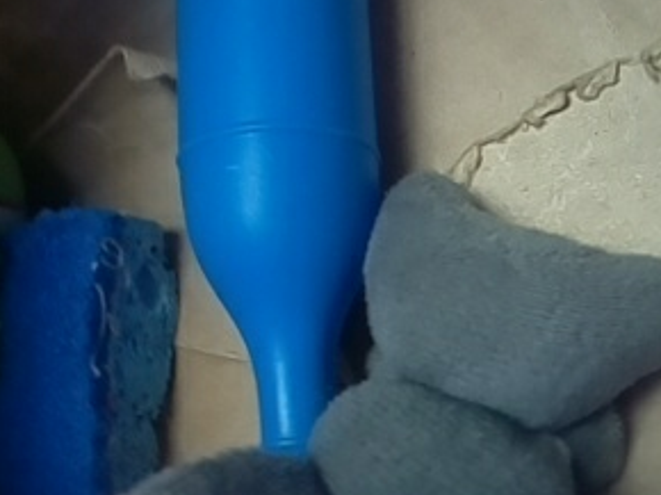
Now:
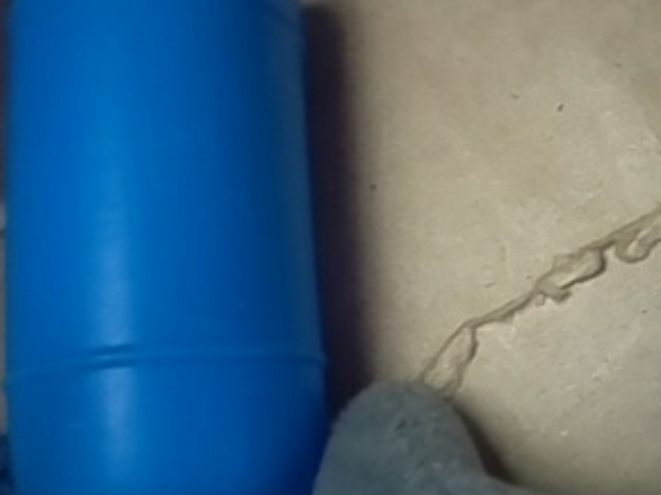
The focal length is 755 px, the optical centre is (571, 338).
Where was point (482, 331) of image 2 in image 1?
[485, 149]
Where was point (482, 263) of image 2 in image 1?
[486, 103]
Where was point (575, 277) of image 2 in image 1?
[549, 110]
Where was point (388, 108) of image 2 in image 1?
out of view
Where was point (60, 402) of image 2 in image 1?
[215, 164]
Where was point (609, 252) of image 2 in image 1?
[572, 93]
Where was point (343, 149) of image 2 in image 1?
[392, 27]
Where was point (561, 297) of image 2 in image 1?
[539, 125]
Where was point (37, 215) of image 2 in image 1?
[200, 50]
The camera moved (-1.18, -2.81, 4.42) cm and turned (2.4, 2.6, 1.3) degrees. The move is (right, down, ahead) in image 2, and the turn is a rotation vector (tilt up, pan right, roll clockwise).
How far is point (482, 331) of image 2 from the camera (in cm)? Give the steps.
Same point in image 1: (485, 149)
Lens distortion: small
With the camera's turn undone = (485, 149) rotated by (-2.4, -2.6, -1.3) degrees = (447, 184)
Parallax in y = 184 - 331 = -147 px
Pixels from centre = 184 - 338 = -154 px
Depth = (focal length * move down - pixels from centre * move ahead) / parallax = (755 * (-2.81) - (-154) * 4.42) / (-147) = (-2121.55 - (-680.68)) / (-147) = -1440.87 / (-147) = 9.8 cm
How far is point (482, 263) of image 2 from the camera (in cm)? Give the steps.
Same point in image 1: (486, 103)
Lens distortion: small
With the camera's turn undone = (486, 103) rotated by (-2.4, -2.6, -1.3) degrees = (447, 138)
Parallax in y = 138 - 263 = -125 px
Pixels from centre = 138 - 338 = -200 px
Depth = (focal length * move down - pixels from centre * move ahead) / parallax = (755 * (-2.81) - (-200) * 4.42) / (-125) = (-2121.55 - (-884)) / (-125) = -1237.55 / (-125) = 9.9 cm
